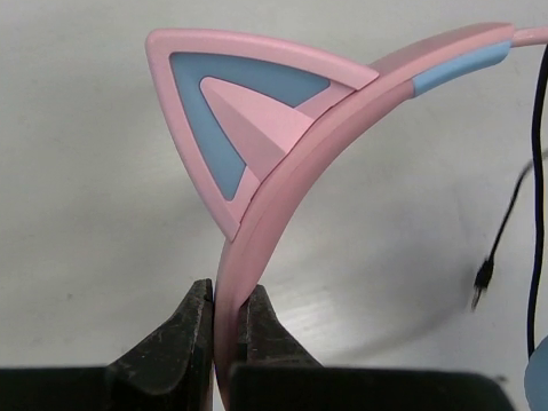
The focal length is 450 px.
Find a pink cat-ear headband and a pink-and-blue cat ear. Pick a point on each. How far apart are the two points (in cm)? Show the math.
Pink cat-ear headband: pixel (261, 110), depth ≈ 10.7 cm
Pink-and-blue cat ear: pixel (240, 96), depth ≈ 10.6 cm
Difference across the image ≈ 0.6 cm
Depth difference = 10.7 − 10.6 = 0.1 cm
Total distance = √(difference across the image² + depth difference²) = √(0.6² + 0.1²) = 0.6 cm
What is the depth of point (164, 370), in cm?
7.9
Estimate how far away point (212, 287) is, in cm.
13.9
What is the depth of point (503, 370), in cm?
29.3
